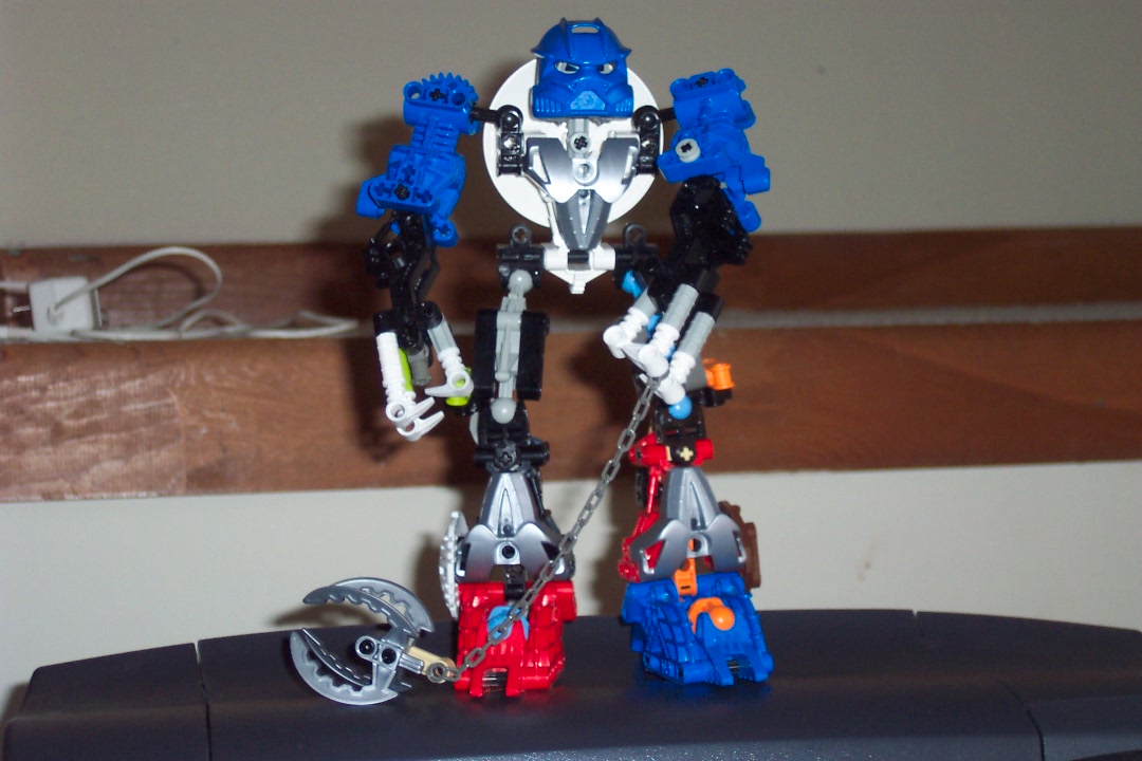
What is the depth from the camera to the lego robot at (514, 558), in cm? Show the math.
Edges: (549, 30), (549, 689)
Physical size parallel to the image plane ≈ 22.8 cm
Size in the image = 689 - 30 = 659 px
Focal length ≈ 2410 px
Distance from the camera = focal length × physical size / size in the image = 2410 × 22.8 / 659 = 83.4 cm
